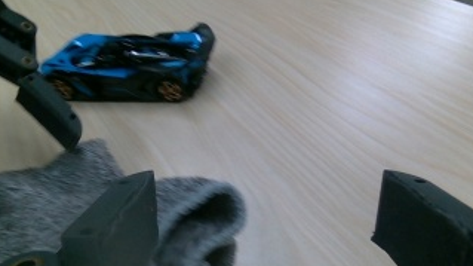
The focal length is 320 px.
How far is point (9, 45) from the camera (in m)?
0.164
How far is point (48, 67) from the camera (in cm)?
25.0
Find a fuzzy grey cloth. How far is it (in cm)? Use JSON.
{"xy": [33, 199], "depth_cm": 17.0}
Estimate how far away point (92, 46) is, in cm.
26.4
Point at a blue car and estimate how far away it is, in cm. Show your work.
Position in the image: (132, 67)
Endpoints: (125, 37), (131, 99)
Size in pixels = sqrt((131 - 125)^2 + (99 - 37)^2) = 62 px
Physical size: about 5.0 cm
Depth = focal length * physical size / size in pixels = 320 * 5.0 / 62 = 25.8 cm
